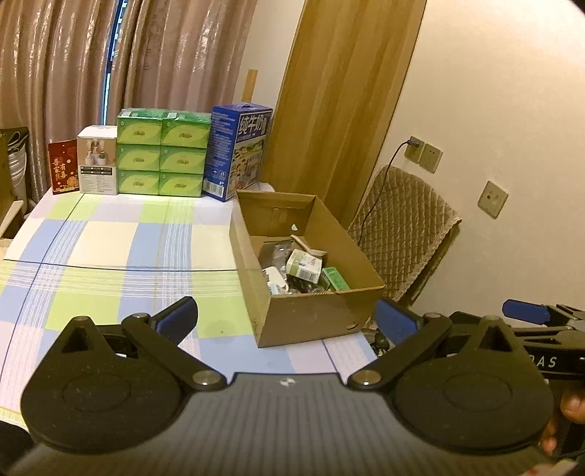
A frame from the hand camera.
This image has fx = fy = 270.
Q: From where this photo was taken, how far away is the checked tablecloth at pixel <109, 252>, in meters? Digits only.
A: 0.516
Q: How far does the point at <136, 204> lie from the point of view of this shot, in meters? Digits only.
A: 0.688
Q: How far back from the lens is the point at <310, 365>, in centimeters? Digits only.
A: 42.8
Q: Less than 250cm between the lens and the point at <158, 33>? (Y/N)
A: Y
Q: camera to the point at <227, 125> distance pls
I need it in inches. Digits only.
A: 27.5
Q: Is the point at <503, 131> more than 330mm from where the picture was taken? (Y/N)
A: Y
